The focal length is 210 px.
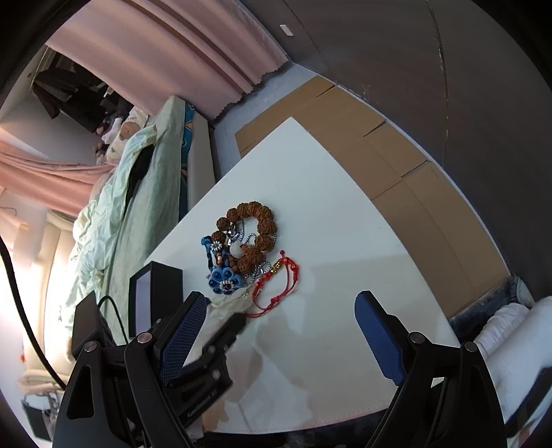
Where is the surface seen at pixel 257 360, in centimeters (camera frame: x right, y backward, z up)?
(-2.2, -19.5, -12.9)

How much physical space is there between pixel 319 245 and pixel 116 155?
2034mm

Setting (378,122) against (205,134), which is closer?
(378,122)

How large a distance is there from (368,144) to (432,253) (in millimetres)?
452

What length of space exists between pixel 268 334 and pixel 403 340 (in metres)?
0.156

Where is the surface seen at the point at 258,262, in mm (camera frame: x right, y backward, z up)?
(-22, -221, -26)

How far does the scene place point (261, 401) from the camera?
0.572ft

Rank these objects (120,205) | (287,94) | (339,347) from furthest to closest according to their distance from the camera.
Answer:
(287,94) → (120,205) → (339,347)

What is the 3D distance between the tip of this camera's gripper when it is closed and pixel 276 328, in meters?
0.086

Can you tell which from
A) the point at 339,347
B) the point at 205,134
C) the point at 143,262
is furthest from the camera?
the point at 205,134

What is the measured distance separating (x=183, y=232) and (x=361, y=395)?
1.156 feet

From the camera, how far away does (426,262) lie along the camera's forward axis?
47.7 cm

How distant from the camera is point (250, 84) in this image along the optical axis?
1250 millimetres

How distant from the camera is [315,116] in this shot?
89.7cm

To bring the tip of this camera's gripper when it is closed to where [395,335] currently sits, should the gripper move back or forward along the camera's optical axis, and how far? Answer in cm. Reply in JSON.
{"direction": "back", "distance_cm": 5.9}

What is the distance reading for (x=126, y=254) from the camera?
0.538 meters

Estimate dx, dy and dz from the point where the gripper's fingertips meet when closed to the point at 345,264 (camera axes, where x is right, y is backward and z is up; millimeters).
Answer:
(56, -48, 13)

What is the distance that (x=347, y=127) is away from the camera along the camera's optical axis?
767mm

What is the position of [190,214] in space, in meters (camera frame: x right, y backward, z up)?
(-0.157, -0.355, 0.041)

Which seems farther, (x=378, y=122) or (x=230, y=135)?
(x=230, y=135)

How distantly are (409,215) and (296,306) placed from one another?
52.3cm

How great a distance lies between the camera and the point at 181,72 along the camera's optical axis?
1.022 meters

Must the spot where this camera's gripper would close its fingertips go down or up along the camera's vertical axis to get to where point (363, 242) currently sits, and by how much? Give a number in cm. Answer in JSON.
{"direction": "up", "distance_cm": 3.2}

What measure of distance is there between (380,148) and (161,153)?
0.843 m

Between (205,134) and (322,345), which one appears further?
(205,134)

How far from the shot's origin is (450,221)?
46.1 cm

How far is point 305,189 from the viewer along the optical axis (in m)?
0.227
